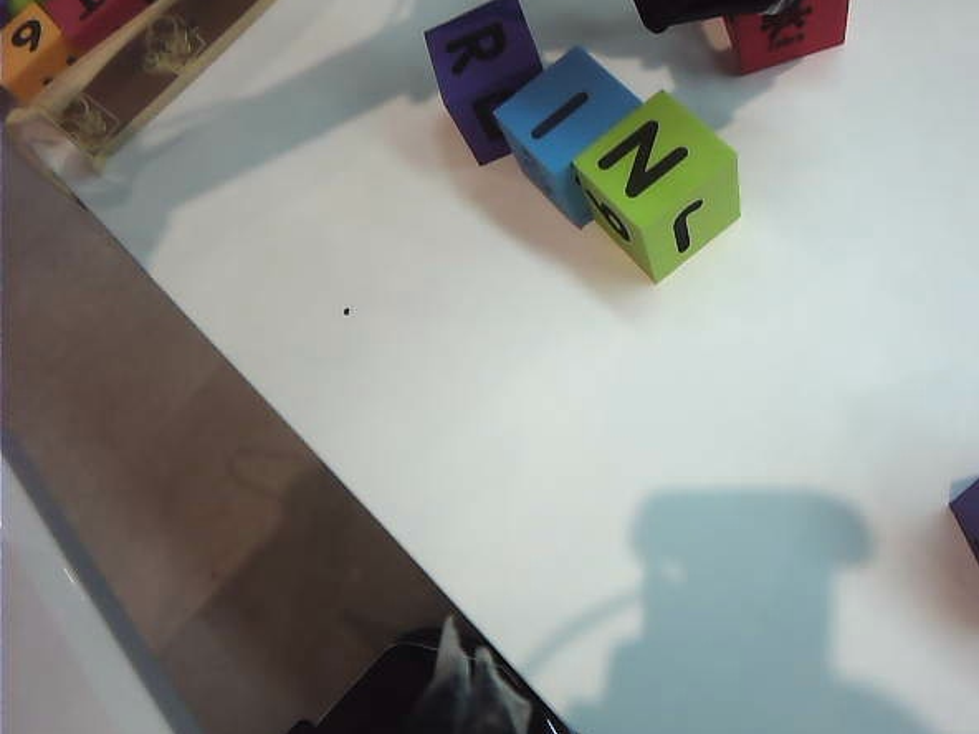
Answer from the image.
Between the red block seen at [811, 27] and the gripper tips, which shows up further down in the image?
the gripper tips

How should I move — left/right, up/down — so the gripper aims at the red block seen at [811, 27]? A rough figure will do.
13 centimeters right, 4 centimeters up

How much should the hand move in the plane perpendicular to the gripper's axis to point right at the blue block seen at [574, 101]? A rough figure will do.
2 centimeters right, 1 centimeter up

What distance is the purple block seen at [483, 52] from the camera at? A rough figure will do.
~36 centimeters

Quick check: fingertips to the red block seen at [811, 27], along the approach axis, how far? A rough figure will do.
~33 centimeters

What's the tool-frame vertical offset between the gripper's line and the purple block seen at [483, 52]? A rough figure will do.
3 centimeters up

